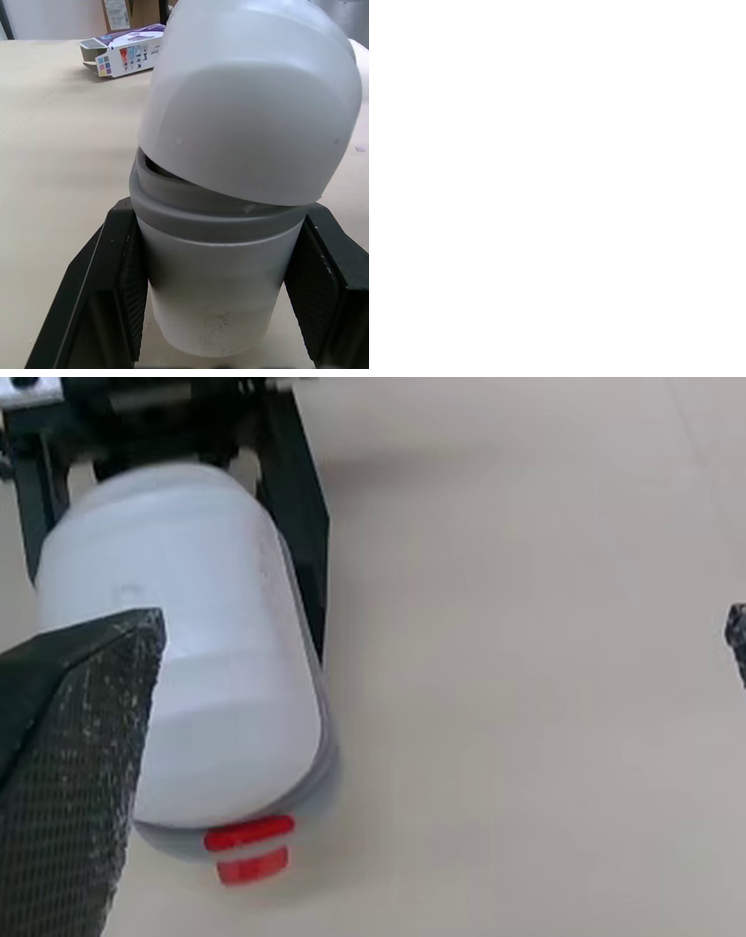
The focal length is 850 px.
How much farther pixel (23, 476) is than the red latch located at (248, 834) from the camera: 1.1 inches.
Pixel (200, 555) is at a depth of 6.6 inches.
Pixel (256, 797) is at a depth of 6.3 inches.
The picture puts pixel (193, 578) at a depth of 6.5 inches.
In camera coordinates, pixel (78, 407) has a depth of 7.4 inches.
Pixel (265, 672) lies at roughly 6.3 inches from the camera.
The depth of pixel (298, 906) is 7.0 inches.
